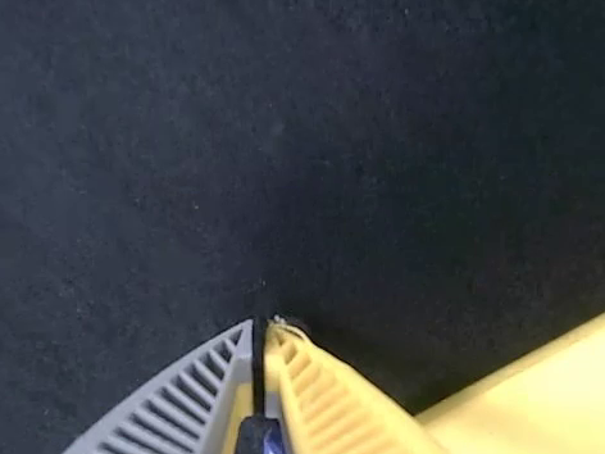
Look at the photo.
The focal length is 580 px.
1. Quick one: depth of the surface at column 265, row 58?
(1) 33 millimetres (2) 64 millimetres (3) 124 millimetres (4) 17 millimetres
(3) 124 millimetres
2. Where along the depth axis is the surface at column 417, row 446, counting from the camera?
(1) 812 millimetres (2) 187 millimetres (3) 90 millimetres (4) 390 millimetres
(3) 90 millimetres
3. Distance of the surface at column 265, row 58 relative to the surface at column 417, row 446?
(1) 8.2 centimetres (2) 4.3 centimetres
(1) 8.2 centimetres
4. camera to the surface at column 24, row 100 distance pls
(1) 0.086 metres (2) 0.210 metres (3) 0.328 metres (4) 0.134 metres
(4) 0.134 metres
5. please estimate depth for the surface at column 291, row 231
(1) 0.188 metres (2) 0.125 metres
(2) 0.125 metres
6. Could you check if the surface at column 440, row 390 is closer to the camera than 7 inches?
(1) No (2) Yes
(2) Yes
